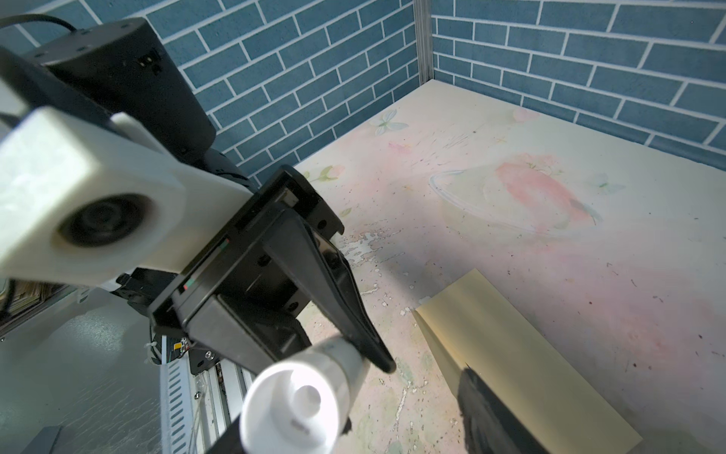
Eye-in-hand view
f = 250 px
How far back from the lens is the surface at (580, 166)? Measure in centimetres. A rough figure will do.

45cm.

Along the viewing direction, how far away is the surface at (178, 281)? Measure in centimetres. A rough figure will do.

13cm.

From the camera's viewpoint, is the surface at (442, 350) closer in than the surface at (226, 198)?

No.

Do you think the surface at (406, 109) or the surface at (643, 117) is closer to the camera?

The surface at (643, 117).

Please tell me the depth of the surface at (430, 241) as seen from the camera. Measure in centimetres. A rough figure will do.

43cm.

